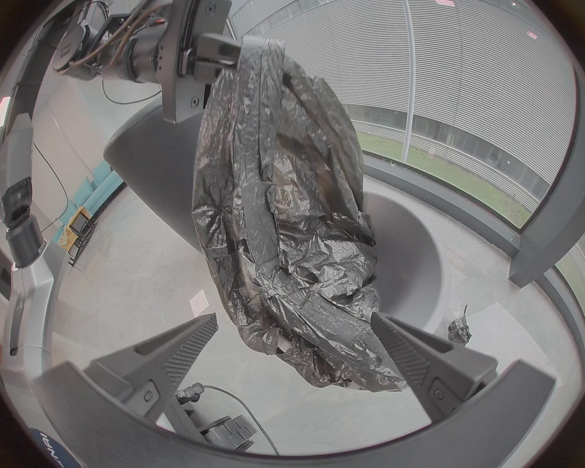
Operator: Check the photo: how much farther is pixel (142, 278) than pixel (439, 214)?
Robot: approx. 15.4 cm
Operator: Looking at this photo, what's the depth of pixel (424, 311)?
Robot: approx. 28.3 cm
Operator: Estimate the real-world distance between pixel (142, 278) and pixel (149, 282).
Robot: approx. 7.1 cm
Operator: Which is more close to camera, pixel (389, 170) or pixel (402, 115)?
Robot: pixel (402, 115)
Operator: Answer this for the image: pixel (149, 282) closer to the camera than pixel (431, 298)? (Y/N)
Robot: N
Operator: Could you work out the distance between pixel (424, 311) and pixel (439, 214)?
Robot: approx. 31.3 cm
